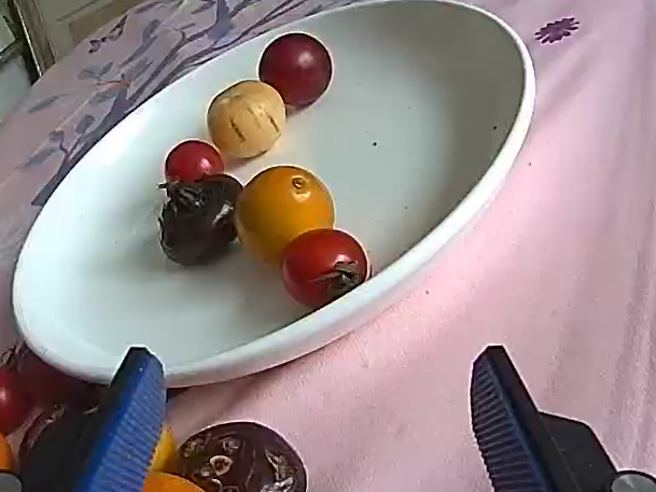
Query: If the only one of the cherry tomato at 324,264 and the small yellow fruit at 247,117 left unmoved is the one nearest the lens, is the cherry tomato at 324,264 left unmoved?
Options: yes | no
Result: yes
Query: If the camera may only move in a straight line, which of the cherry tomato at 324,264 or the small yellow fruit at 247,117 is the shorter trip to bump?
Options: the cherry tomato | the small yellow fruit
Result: the cherry tomato
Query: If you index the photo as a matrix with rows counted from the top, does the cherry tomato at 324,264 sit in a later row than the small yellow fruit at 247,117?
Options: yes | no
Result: yes
